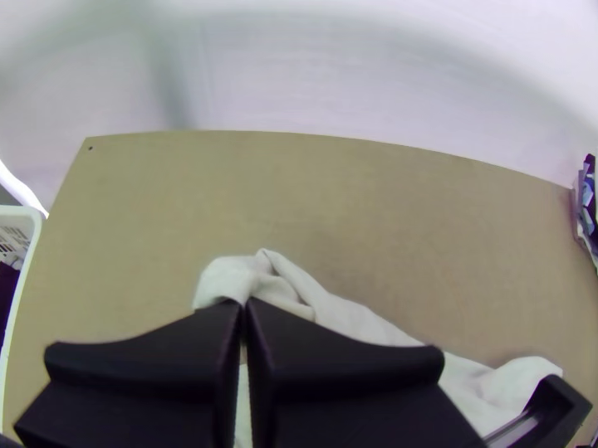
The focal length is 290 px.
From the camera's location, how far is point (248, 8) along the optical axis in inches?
10.38

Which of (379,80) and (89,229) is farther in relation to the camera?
(379,80)

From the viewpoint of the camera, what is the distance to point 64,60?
0.26 m

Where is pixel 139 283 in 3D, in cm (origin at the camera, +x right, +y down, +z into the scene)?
(-16.1, 6.2, 25.7)

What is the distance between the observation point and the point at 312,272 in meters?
0.28

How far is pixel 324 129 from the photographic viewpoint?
446mm

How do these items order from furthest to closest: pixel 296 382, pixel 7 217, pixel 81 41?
pixel 7 217 > pixel 81 41 > pixel 296 382

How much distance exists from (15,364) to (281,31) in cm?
52.6

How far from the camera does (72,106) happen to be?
0.34 meters

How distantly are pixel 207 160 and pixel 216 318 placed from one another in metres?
0.30

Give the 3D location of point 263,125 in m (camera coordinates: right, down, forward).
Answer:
(-0.051, -0.155, 0.431)

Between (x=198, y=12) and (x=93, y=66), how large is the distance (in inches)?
7.03

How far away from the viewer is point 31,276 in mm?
236

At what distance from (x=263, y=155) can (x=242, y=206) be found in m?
0.08

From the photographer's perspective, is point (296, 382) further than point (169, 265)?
No

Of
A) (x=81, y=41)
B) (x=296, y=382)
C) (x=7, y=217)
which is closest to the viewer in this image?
(x=296, y=382)

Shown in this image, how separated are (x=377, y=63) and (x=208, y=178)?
0.28 m

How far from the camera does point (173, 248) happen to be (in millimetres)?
281

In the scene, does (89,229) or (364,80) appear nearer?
(89,229)

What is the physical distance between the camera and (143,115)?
1.270 ft

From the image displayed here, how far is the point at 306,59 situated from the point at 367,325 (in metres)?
0.32

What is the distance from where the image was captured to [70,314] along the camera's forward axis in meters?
0.23

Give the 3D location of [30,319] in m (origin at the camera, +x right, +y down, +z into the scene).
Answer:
(-0.308, 0.116, 0.210)
